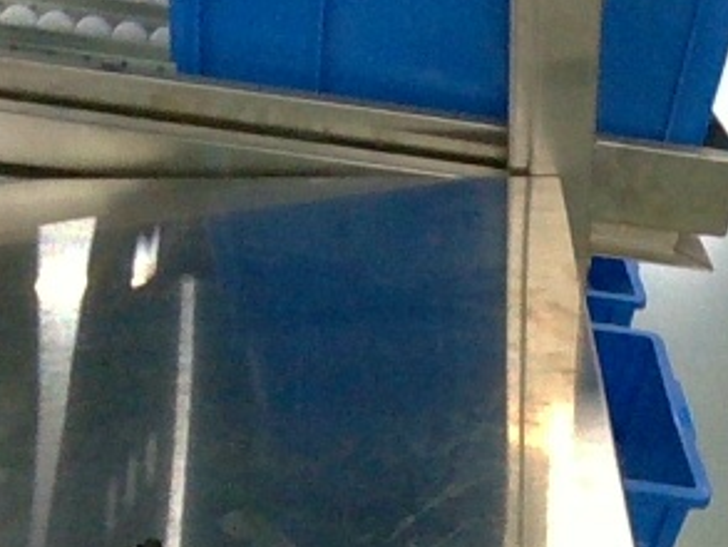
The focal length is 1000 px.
Question: What's the depth to pixel column 187, row 1? Give it in metres. Answer in JSON.
Answer: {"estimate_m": 0.841}

Question: How far is pixel column 167, row 70 from me, looking through this camera? Give it in metres. Answer in JSON.
Answer: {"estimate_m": 0.874}

Question: How far does the camera sit from pixel column 237, row 95? Give it in metres. Answer in JSON.
Answer: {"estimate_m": 0.816}

